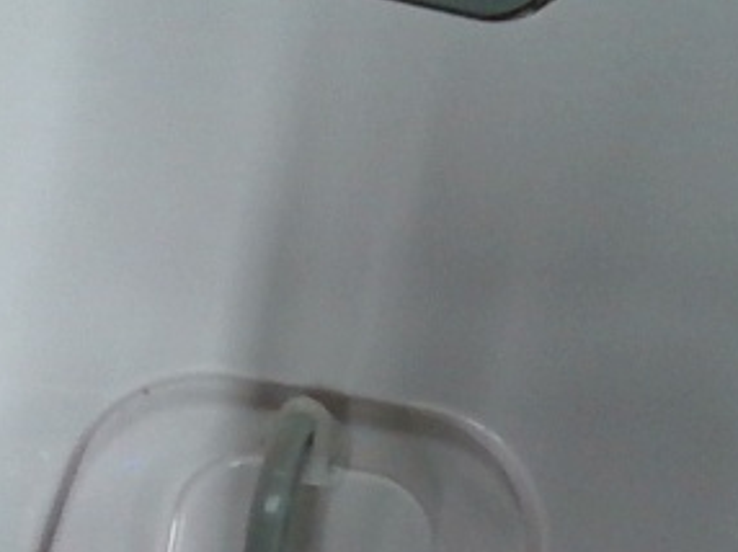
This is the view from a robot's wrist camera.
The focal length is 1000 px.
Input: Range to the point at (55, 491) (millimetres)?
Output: around 182 mm
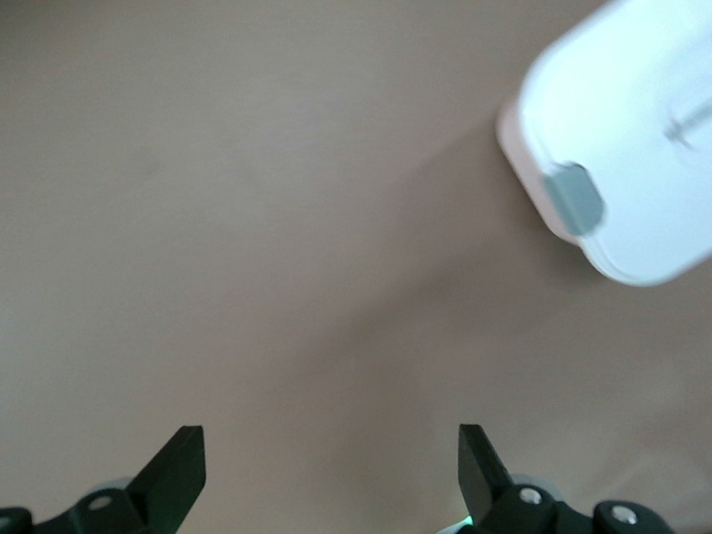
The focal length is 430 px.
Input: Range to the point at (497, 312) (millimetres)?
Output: around 545 mm
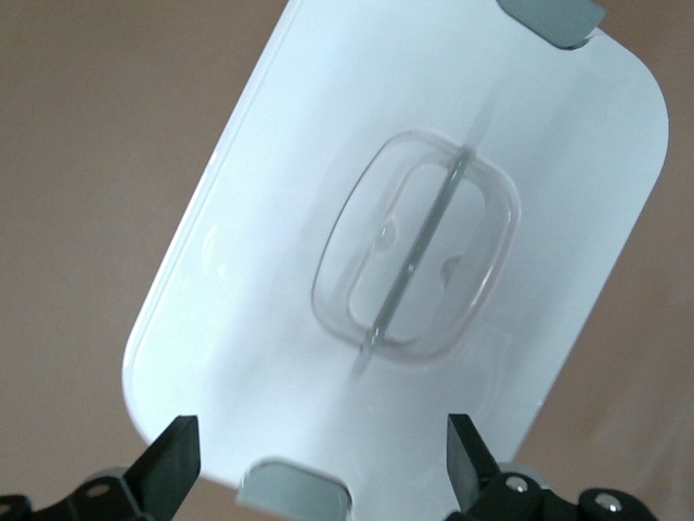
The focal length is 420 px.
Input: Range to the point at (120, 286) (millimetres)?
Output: around 325 mm
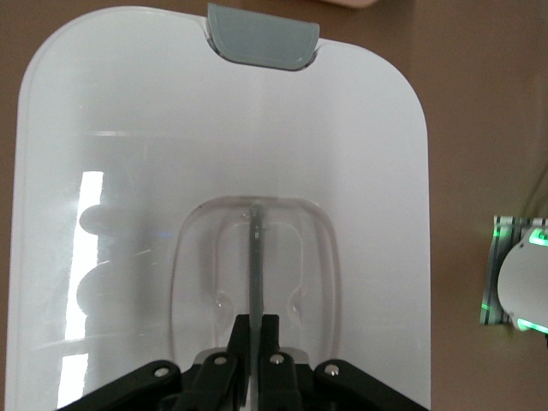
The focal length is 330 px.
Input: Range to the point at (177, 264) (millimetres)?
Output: around 184 mm
